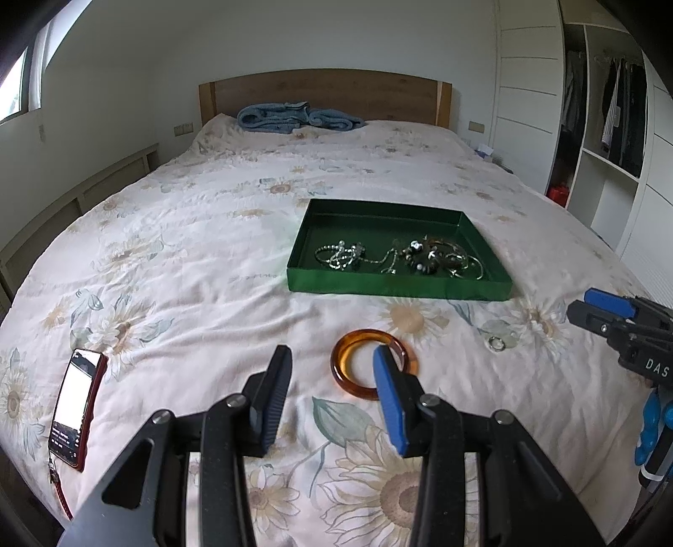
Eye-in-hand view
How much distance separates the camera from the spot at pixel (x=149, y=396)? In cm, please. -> 19.4 cm
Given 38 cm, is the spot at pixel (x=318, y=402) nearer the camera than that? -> yes
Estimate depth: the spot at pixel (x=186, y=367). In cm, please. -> 22.4 cm
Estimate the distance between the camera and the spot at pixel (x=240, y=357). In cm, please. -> 23.9 cm
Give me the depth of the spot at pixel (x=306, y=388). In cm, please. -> 22.0 cm
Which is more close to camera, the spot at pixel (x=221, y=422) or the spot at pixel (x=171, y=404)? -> the spot at pixel (x=221, y=422)
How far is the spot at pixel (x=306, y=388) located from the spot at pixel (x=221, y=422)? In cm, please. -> 16.4 cm
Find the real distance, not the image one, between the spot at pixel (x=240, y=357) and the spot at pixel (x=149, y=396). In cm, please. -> 11.1 cm
